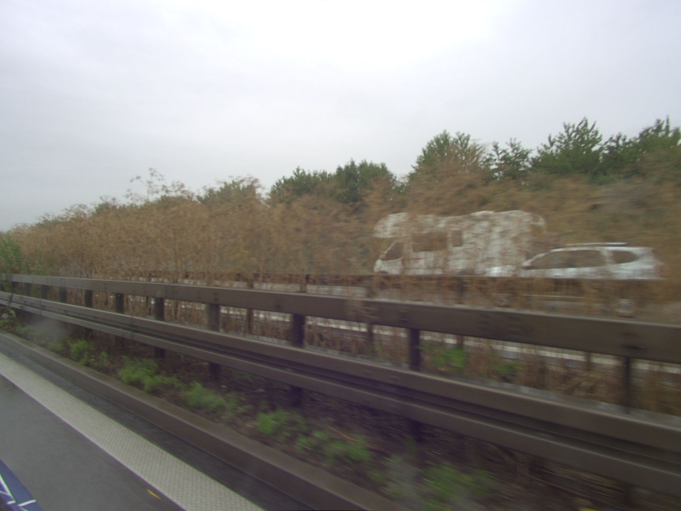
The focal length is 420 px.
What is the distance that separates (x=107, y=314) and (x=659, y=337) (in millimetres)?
11552

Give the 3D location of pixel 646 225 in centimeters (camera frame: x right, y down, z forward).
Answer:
(197, -19, 279)

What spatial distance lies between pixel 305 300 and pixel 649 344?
472cm

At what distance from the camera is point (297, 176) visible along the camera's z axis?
4495cm

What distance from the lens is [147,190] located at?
8.64 metres

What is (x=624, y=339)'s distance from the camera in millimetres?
2227

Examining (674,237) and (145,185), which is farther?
(145,185)

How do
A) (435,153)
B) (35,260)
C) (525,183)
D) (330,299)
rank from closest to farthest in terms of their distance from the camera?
1. (435,153)
2. (330,299)
3. (35,260)
4. (525,183)

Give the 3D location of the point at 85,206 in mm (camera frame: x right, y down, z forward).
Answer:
(-5869, -1105, 9617)

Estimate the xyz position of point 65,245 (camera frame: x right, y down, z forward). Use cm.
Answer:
(-686, -24, 1040)

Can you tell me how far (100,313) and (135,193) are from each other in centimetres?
396

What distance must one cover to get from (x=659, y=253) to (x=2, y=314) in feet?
43.7

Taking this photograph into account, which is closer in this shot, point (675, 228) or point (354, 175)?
point (675, 228)

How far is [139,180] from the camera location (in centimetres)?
852

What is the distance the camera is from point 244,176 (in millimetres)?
5608

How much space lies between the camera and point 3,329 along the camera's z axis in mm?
8699

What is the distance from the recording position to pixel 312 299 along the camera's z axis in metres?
5.99

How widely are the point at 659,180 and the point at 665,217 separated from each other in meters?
0.26

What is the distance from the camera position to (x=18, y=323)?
889 centimetres

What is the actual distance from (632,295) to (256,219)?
4.76 meters

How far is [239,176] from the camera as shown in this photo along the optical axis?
613cm

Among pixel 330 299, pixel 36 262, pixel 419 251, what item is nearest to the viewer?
pixel 419 251

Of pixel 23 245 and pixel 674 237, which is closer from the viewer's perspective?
pixel 674 237
